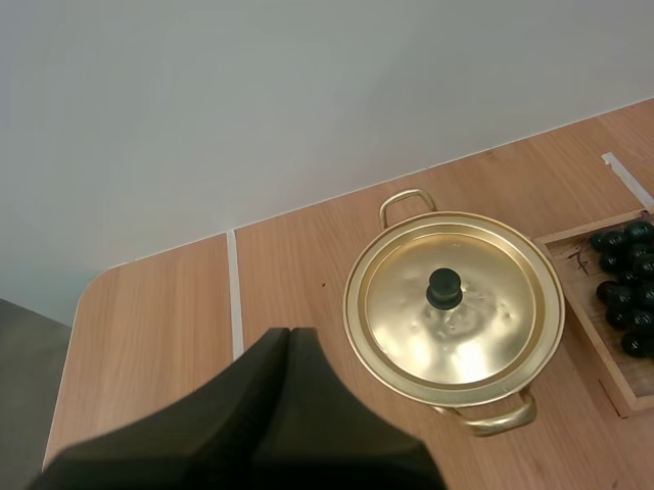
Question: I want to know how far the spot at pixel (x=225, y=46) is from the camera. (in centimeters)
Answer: The depth is 32.8 cm.

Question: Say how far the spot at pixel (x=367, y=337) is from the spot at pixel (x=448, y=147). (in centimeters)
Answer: Close to 26.5 cm.

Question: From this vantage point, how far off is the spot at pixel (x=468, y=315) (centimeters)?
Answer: That's 30.7 cm.

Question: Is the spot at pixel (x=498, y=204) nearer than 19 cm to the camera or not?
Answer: no

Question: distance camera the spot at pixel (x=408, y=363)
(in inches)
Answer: Close to 12.0 in.

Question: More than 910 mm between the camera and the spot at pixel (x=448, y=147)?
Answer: no

